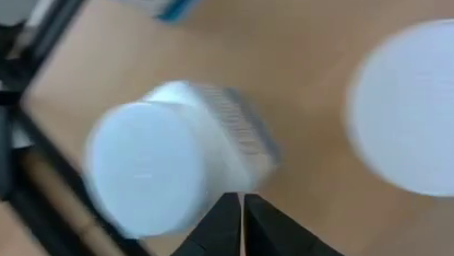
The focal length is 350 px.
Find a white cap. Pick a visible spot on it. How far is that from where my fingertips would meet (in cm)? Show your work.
Where the fingertips would meet: pixel (242, 208), depth ≈ 11.0 cm
White cap: pixel (450, 109), depth ≈ 8.9 cm
Forward = object depth - fingertip depth = 8.9 - 11.0 = -2.1 cm
Right of the fingertips ≈ 5.1 cm
Down from the fingertips ≈ -2.8 cm
Straight-line distance = √(forward² + right² + down²) = √((-2.1)² + 5.1² + (-2.8)²) = 6.2 cm
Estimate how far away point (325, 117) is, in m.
0.161
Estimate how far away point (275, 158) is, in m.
0.171
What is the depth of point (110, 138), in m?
0.130
